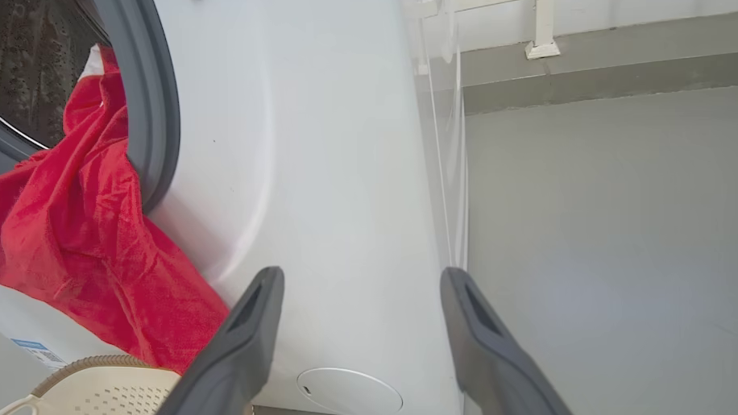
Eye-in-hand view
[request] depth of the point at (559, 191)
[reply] About 0.660 m.
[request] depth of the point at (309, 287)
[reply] About 0.274 m.
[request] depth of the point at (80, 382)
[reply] About 0.415 m.
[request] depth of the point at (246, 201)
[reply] About 0.251 m.
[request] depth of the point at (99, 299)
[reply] About 0.296 m.
